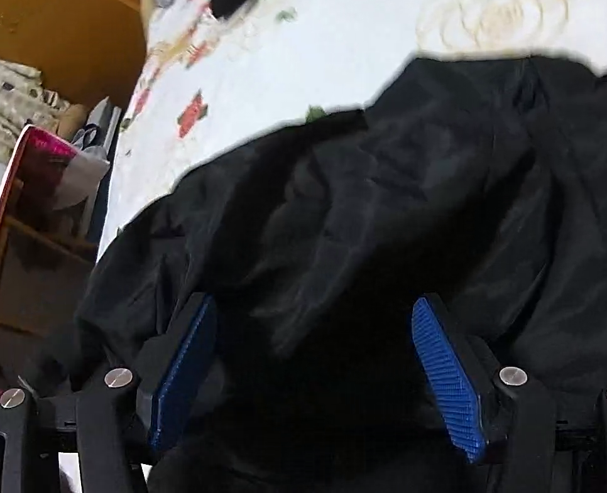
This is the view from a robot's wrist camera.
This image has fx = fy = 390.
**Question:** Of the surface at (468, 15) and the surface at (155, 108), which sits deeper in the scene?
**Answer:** The surface at (155, 108)

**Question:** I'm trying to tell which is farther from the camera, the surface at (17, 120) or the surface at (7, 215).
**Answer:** The surface at (17, 120)

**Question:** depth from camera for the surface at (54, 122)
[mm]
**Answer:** Roughly 1446 millimeters

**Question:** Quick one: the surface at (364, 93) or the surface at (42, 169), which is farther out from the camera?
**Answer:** The surface at (42, 169)

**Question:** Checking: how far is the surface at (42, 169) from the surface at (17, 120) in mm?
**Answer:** Roughly 664 millimeters

